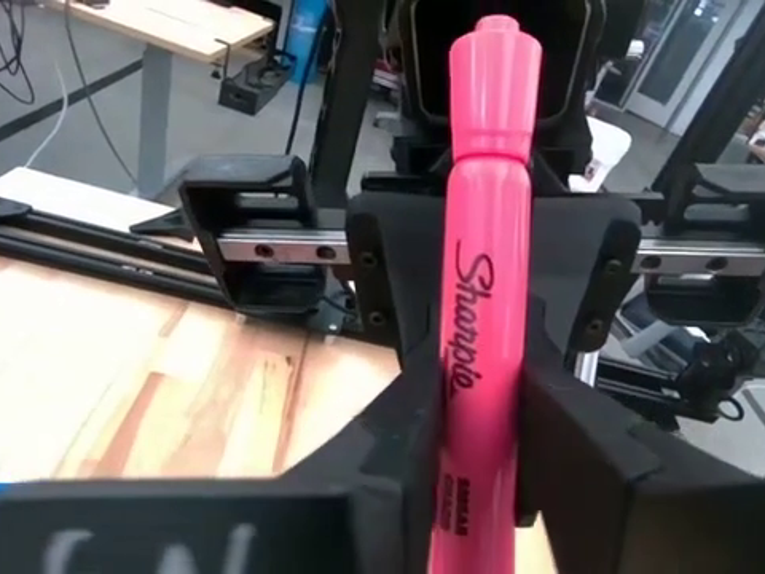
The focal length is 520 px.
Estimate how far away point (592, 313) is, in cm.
15.7
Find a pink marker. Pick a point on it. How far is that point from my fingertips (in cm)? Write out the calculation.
Where the fingertips would meet: at (484, 381), depth ≈ 11.0 cm
Pink marker: at (498, 55), depth ≈ 9.7 cm
Ahead = object depth − fingertip depth = 9.7 − 11.0 = -1.3 cm
Right of the fingertips ≈ 0.1 cm
Down from the fingertips ≈ -6.3 cm
Total distance = √(ahead² + right² + down²) = √((-1.3)² + 0.1² + (-6.3)²) = 6.4 cm
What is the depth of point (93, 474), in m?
0.41
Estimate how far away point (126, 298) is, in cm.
57.4
